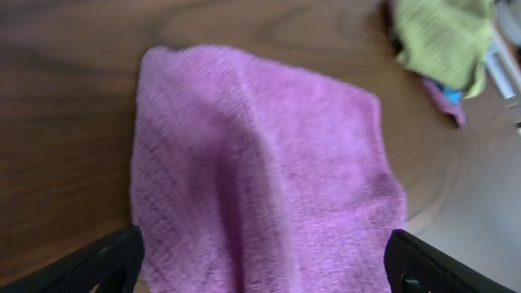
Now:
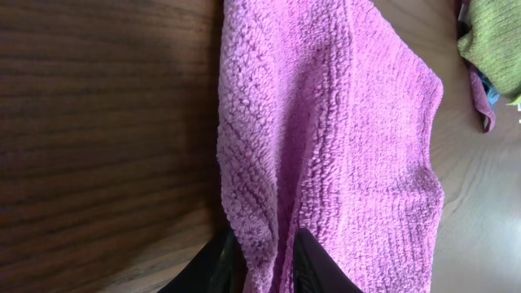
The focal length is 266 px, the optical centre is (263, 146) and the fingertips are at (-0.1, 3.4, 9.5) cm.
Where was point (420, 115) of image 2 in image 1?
[367, 129]
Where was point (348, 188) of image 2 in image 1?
[300, 217]
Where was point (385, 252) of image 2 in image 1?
[358, 262]
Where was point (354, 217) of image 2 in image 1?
[314, 239]
